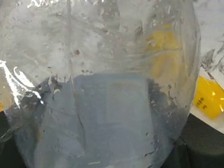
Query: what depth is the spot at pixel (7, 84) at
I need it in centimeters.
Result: ~8.0 cm.
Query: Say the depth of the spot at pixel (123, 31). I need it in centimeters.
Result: ~7.0 cm.
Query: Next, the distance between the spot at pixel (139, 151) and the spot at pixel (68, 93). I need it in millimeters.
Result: ~22 mm.
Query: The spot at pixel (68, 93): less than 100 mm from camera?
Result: Yes.
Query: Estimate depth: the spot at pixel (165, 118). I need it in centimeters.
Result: ~7.7 cm.
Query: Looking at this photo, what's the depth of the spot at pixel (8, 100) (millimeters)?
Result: ~81 mm.
